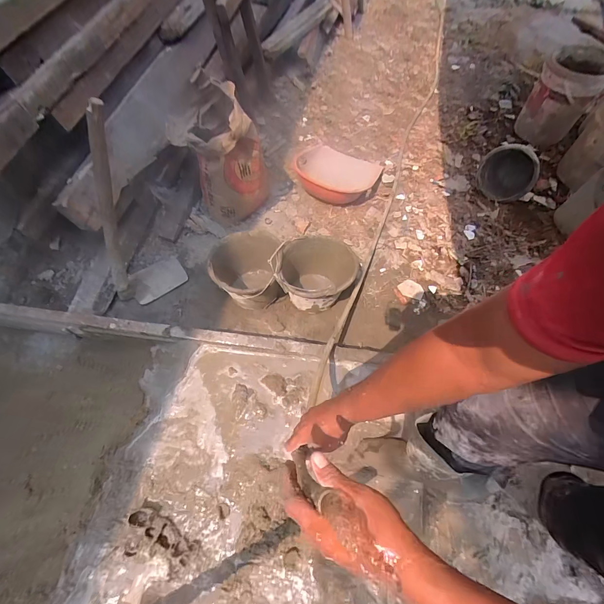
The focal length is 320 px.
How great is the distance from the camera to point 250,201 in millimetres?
1440

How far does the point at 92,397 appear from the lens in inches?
43.47

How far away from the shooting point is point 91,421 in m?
1.061

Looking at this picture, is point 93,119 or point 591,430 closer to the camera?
point 591,430

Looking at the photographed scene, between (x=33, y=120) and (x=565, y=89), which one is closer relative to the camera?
(x=33, y=120)

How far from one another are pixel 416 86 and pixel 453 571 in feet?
8.314

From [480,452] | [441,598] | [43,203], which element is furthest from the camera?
[43,203]

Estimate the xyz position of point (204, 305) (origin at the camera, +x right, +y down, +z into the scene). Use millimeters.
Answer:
(-408, 13, 1330)

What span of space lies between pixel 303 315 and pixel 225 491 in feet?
2.155

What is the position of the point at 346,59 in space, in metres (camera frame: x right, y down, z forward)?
(0.304, -1.636, 2.153)

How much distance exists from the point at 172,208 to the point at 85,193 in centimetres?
36.0

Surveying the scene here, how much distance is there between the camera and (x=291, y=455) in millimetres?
556

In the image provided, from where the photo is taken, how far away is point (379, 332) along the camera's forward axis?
1280 mm

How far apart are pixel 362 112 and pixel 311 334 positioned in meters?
1.473

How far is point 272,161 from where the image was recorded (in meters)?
1.640

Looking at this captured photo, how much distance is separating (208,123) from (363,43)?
166.4 centimetres

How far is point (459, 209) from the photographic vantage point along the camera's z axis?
1.597 m

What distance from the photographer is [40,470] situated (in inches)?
40.54

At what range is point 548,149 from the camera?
1868 millimetres

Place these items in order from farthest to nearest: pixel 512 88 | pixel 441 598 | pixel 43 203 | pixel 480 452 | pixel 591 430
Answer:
1. pixel 512 88
2. pixel 43 203
3. pixel 480 452
4. pixel 591 430
5. pixel 441 598

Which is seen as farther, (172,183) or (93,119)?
(172,183)

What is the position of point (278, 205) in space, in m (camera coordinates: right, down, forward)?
(-0.116, -0.473, 1.570)

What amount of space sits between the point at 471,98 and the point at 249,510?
8.604ft
